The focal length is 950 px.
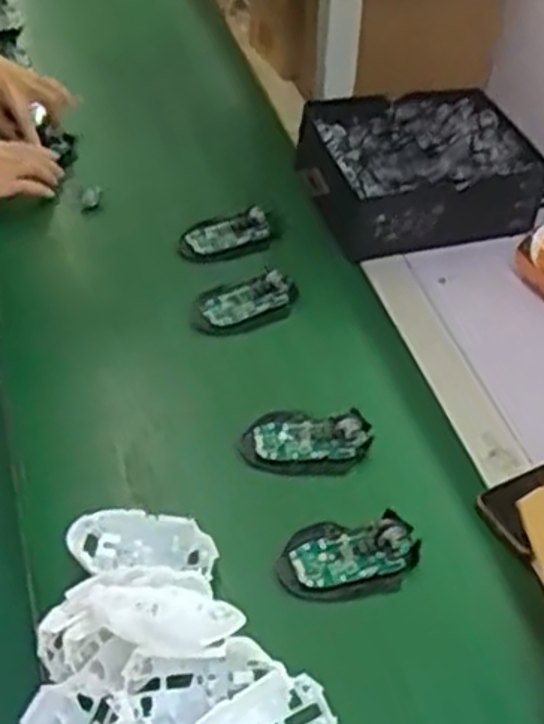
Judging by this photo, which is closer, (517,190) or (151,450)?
(151,450)

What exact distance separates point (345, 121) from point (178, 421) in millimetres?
430

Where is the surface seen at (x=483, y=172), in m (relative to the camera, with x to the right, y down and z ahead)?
(0.227, -0.202, 1.030)

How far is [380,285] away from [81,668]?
0.533 meters

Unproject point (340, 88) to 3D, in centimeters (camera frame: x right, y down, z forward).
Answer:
(7.9, -31.2, 111.9)

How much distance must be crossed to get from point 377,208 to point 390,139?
13.3 cm

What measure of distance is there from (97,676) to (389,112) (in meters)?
0.741

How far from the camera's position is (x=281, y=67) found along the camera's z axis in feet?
4.332

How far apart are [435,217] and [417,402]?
0.808 ft

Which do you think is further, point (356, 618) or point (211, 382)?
point (211, 382)

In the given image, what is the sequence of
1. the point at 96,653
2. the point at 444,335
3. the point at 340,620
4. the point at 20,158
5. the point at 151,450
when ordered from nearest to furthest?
the point at 96,653
the point at 340,620
the point at 151,450
the point at 444,335
the point at 20,158

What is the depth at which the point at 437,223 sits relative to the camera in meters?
1.035

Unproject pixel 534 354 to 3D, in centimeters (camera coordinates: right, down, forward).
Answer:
(25.7, -0.7, 92.6)

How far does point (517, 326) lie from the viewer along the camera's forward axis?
95.3 centimetres

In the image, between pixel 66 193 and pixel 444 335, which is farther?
pixel 66 193

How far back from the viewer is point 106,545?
73.4 centimetres

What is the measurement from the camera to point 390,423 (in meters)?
0.853

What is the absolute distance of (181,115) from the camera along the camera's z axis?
1199 mm

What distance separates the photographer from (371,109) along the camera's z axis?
1.119 m

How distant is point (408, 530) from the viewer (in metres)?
0.762

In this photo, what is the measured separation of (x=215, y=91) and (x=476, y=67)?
0.335 meters

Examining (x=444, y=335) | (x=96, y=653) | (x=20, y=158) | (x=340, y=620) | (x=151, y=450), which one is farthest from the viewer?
(x=20, y=158)

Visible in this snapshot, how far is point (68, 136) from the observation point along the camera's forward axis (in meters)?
1.180
